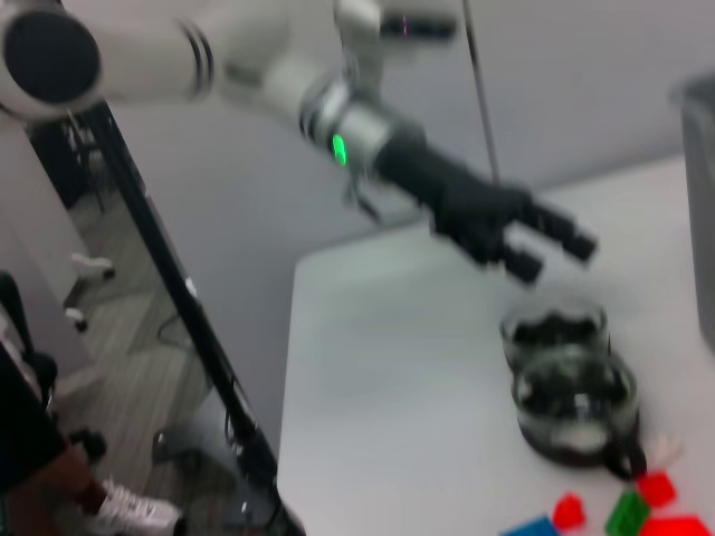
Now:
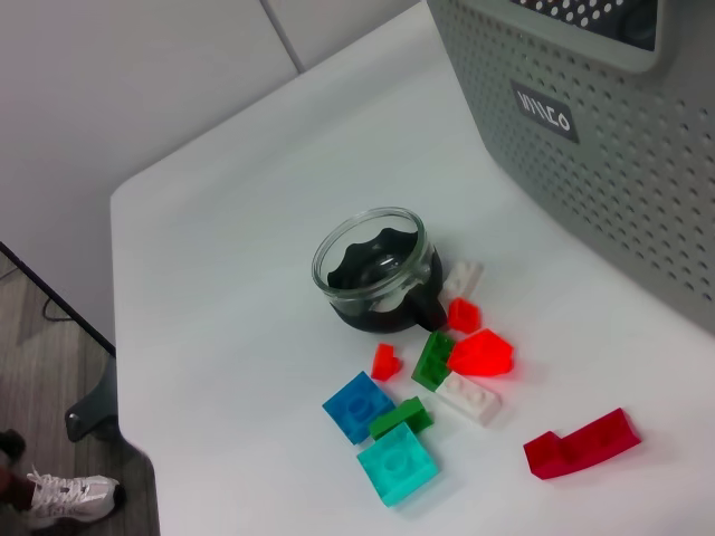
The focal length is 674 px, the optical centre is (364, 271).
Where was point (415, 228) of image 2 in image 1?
[625, 384]
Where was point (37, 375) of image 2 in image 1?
[136, 388]
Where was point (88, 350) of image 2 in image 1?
[190, 380]
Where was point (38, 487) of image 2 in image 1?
[109, 497]
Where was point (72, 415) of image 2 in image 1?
[160, 438]
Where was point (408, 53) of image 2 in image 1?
[616, 207]
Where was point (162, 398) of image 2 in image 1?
[326, 467]
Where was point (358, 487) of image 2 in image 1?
out of view
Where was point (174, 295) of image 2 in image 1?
[349, 370]
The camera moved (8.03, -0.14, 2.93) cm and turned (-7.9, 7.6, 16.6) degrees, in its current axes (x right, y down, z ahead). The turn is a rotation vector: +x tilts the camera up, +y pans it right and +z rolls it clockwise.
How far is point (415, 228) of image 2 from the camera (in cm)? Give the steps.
Match in image 1: (625, 384)
Lens distortion: small
Corrected for the turn = (625, 384) rotated by (7.9, -7.6, -16.6) degrees = (533, 226)
Disparity in x = 533 - 415 = 118 px
Pixels from centre = 533 - 364 = 169 px
Depth = (focal length * move right - pixels from centre * move ahead) / disparity = (674 * 8.03 - 169 * 2.93) / 118 = (5412.22 - 495.17) / 118 = 4917.05 / 118 = 41.7 cm
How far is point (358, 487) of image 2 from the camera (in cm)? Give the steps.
Match in image 1: out of view, so can't triangulate
Depth by eye ≈ 35.8 cm
